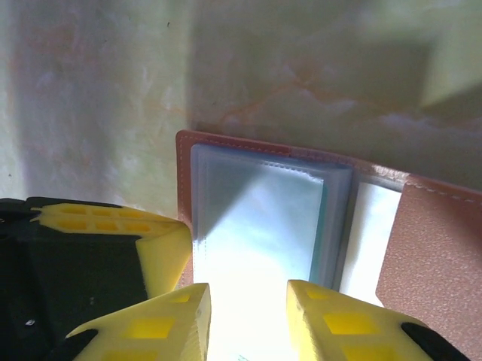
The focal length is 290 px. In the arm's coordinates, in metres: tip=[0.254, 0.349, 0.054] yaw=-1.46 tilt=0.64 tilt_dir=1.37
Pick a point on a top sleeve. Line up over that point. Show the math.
Top sleeve: at (255, 218)
Spot straight below the gripper: (286, 261)
Error right in the picture ~ -0.013 m
Error up in the picture ~ 0.016 m
Picture right, in the arm's axes = (cos(yaw), sin(yaw)) = (cos(-1.46), sin(-1.46)) = (0.111, -0.994)
Picture up, in the arm's axes = (-sin(yaw), cos(yaw)) = (0.994, 0.111)
Move = error right * picture right + error up * picture up = -0.013 * (0.111, -0.994) + 0.016 * (0.994, 0.111) = (0.014, 0.015) m
Goal = tip + move = (0.254, 0.349) + (0.014, 0.015) = (0.268, 0.364) m
Length of the move = sqrt(0.014**2 + 0.015**2) = 0.021 m
Lined up to begin with (within 0.02 m)? 0.021 >= 0.02, so no
